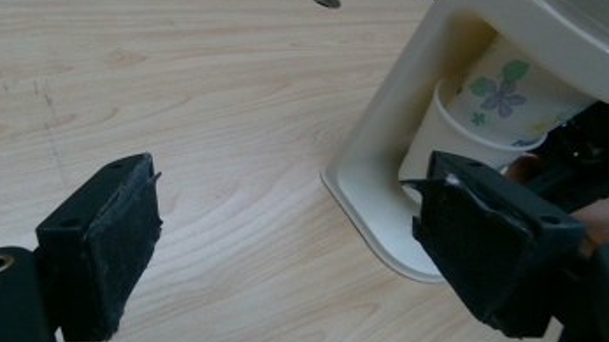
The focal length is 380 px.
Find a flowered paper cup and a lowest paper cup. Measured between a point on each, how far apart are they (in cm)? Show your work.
Flowered paper cup: at (511, 102), depth ≈ 21.1 cm
Lowest paper cup: at (441, 135), depth ≈ 25.4 cm
Gap across the image ≈ 2.4 cm
Depth gap = 25.4 − 21.1 = 4.3 cm
Distance = √(gap across the image² + depth gap²) = √(2.4² + 4.3²) = 4.9 cm
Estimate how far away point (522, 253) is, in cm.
7.3
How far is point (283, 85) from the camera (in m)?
0.399
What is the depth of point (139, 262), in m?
0.094
